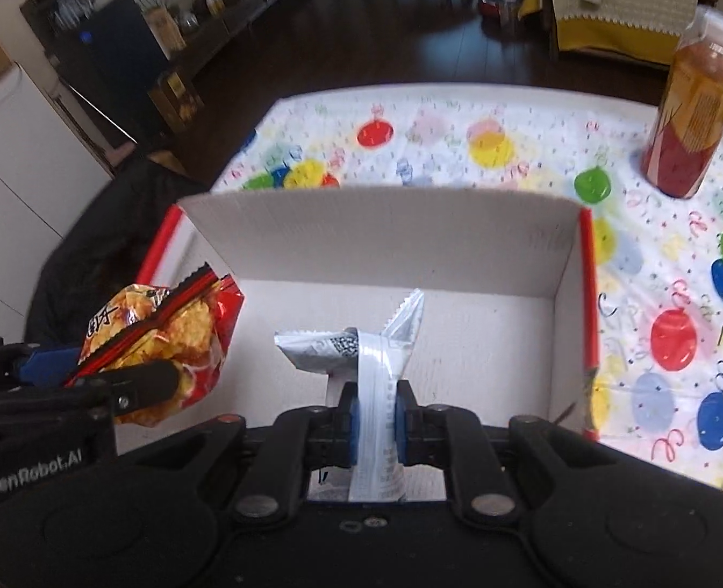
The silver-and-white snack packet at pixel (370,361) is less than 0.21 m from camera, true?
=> yep
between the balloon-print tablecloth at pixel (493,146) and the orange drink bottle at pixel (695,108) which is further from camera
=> That would be the balloon-print tablecloth.
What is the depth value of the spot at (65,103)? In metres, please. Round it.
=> Roughly 1.53 m.
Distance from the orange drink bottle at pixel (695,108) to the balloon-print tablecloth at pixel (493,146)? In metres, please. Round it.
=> It comes to 0.21 m.
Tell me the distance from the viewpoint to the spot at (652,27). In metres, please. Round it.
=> 1.08 m, roughly.
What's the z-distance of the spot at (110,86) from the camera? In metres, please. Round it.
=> 1.53 m.
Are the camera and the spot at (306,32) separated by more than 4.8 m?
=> nope
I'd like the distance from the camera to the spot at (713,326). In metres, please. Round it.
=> Estimated at 0.23 m.
